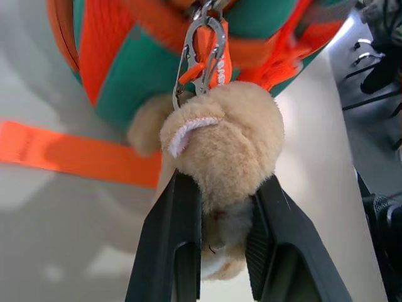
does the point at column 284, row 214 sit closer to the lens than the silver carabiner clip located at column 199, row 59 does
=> Yes.
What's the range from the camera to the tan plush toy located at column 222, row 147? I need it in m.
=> ~0.065 m.
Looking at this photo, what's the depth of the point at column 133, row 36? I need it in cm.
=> ~9.9 cm.
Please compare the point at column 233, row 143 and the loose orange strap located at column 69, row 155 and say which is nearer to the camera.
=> The point at column 233, row 143.
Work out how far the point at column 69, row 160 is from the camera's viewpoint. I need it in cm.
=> ~15.9 cm.
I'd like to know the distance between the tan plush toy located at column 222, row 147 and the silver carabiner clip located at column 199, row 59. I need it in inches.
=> ~1.4 in.
